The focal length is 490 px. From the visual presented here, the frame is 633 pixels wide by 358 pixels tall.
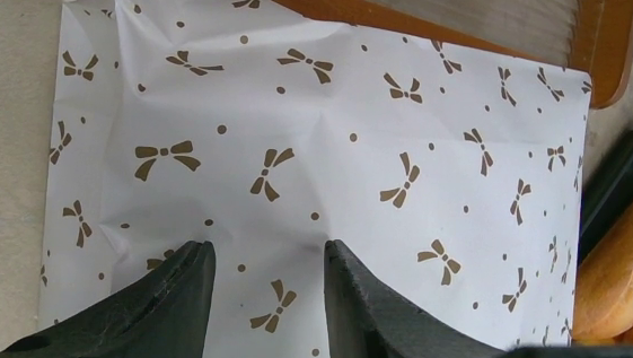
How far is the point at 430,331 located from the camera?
0.269ft

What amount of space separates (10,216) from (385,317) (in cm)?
16.4

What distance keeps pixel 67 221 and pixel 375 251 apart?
10.6 cm

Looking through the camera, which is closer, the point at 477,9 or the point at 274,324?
the point at 274,324

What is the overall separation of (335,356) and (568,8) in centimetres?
35.0

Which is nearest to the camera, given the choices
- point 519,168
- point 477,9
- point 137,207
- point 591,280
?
point 137,207

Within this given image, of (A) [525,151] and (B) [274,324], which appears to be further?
(A) [525,151]

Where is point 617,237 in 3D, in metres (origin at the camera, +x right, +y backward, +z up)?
(0.254, -0.422, -0.049)

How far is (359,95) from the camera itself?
0.160 meters

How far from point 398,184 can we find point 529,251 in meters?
0.074

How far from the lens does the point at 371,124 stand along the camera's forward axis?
0.160 metres

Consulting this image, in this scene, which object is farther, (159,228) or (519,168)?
(519,168)

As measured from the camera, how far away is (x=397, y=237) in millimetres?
163

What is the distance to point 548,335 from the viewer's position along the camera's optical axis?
0.713 ft

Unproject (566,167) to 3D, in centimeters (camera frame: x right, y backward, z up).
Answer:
(10.7, -21.4, 0.5)

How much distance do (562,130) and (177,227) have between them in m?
0.166

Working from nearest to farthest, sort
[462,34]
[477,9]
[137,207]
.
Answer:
[137,207], [462,34], [477,9]

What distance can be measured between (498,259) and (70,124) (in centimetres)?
16.6

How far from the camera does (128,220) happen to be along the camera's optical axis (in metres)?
0.140

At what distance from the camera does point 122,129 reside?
13.6 centimetres

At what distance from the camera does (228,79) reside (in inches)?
5.70

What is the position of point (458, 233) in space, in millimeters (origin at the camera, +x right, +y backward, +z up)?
(51, -177, -19)

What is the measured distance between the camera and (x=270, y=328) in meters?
0.151
